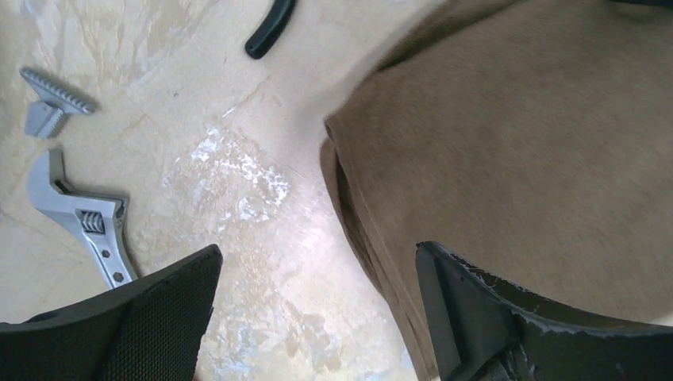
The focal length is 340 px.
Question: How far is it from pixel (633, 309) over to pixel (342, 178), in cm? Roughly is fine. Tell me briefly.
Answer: Around 23 cm, point to point.

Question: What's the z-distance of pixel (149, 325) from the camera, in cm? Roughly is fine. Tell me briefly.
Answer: Looks like 9 cm.

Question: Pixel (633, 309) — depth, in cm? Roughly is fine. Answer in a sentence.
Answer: I'd say 24 cm.

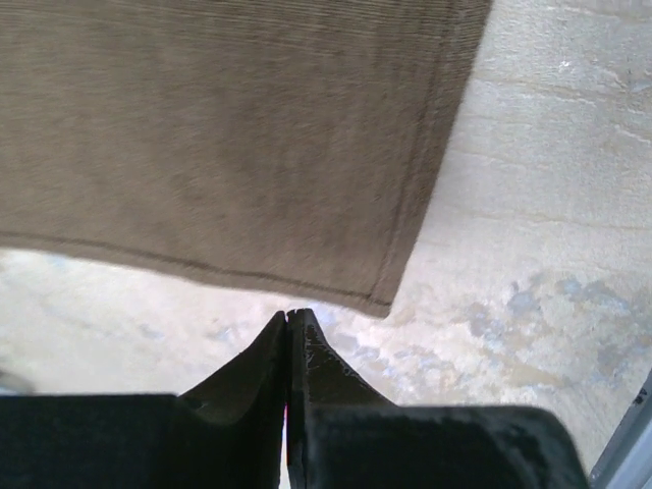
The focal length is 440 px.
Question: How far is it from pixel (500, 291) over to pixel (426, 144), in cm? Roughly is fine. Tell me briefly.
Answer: Around 7 cm, point to point.

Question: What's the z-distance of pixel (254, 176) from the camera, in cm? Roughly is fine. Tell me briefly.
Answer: Looks like 15 cm.

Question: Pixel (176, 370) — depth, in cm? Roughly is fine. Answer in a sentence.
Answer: I'd say 24 cm.

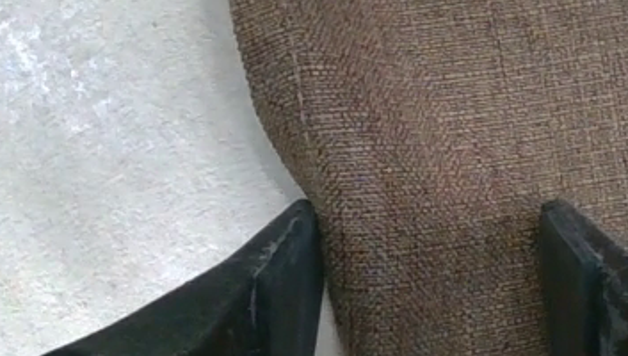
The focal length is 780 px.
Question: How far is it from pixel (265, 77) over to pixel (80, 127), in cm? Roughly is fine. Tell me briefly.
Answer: Around 4 cm, point to point.

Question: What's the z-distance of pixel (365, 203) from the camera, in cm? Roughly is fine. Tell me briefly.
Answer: Looks like 14 cm.

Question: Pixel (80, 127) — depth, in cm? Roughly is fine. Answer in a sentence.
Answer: I'd say 16 cm.

